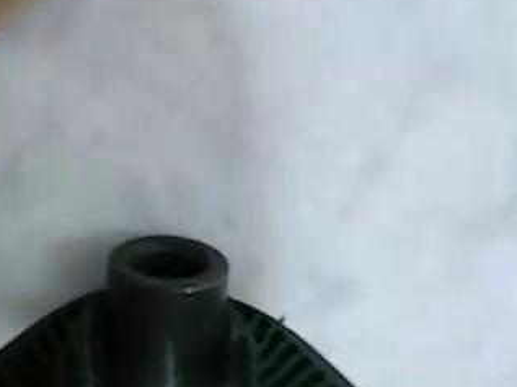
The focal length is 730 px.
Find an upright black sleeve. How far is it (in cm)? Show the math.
Position in the image: (165, 358)
Endpoints: (105, 353), (226, 363)
Size in the image = sqrt((226 - 105)^2 + (363 - 353)^2) = 121 px
Physical size: about 1.9 cm
Distance from the camera = focal length * physical size / size in the image = 730 * 1.9 / 121 = 11.5 cm
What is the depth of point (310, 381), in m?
0.103
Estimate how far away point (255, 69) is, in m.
0.110
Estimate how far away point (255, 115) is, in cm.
11.2
